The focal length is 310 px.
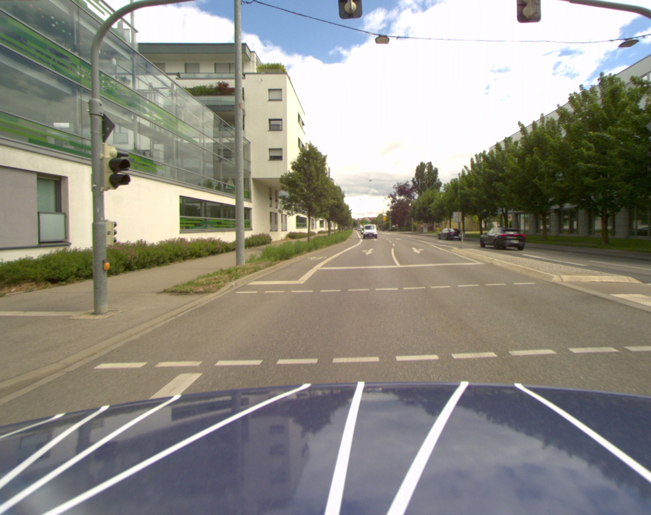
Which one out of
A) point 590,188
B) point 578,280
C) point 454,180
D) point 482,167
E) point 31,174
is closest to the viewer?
point 578,280

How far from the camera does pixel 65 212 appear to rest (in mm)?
11529

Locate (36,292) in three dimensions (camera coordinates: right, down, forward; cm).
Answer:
(-751, 85, 922)

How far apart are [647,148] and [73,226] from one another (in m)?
26.0

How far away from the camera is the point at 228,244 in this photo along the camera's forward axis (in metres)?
24.7

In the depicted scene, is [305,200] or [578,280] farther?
[305,200]

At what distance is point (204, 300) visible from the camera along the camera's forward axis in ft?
25.7

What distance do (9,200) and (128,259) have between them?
11.1 feet

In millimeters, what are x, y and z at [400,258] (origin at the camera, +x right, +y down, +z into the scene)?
(3831, 54, 15071)

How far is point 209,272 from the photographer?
13.0 metres

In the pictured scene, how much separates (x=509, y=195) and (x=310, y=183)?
21.9 metres

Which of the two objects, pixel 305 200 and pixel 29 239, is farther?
pixel 305 200

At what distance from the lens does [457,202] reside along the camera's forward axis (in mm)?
43565

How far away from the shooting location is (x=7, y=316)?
6958 millimetres

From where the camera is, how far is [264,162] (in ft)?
96.5

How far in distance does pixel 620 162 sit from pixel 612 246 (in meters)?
5.60

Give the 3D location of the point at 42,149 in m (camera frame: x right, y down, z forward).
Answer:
(-8.89, -3.50, 10.67)

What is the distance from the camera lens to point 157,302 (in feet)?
25.6

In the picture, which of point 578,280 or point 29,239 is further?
point 29,239

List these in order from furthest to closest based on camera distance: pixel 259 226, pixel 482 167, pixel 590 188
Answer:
pixel 482 167 → pixel 259 226 → pixel 590 188

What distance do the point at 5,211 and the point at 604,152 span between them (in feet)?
97.2

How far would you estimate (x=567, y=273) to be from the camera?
810 centimetres

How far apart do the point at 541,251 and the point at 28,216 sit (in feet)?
80.2
